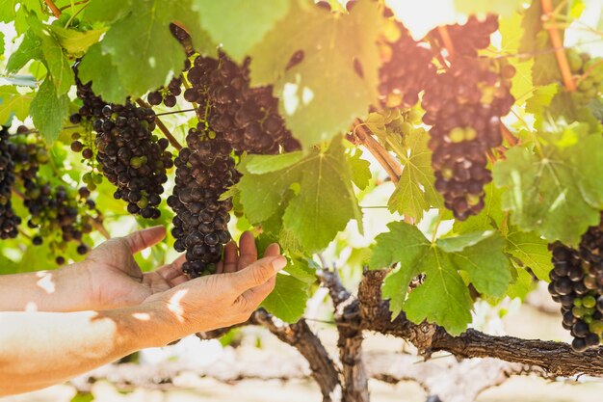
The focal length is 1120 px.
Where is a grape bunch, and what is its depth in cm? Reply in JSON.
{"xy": [466, 127], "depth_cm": 104.3}
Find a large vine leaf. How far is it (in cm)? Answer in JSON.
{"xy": [440, 273], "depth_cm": 119.1}
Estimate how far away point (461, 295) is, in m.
1.186
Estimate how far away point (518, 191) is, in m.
1.047
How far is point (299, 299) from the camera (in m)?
1.490
